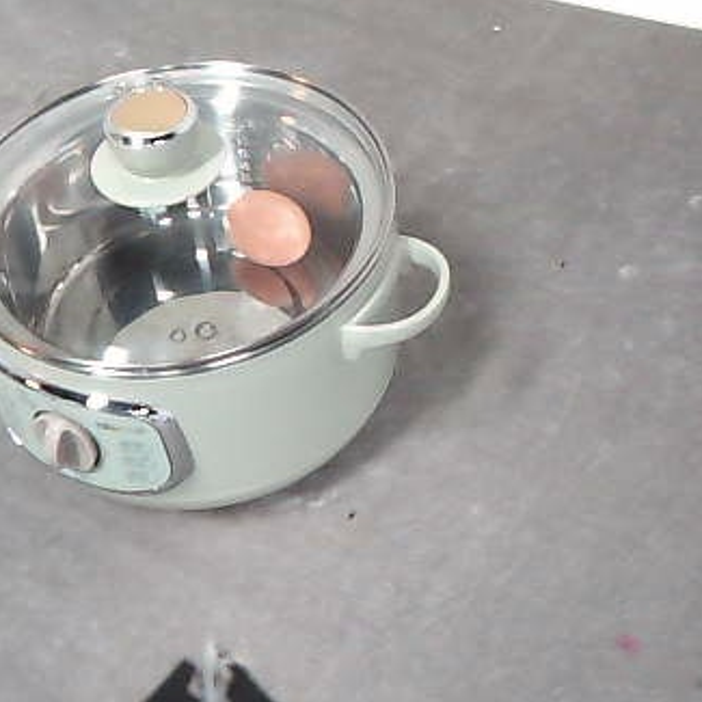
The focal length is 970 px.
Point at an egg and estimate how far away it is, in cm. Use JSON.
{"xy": [271, 225], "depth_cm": 58.8}
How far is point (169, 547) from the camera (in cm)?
55.7
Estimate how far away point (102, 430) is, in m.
0.488
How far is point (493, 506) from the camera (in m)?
0.546
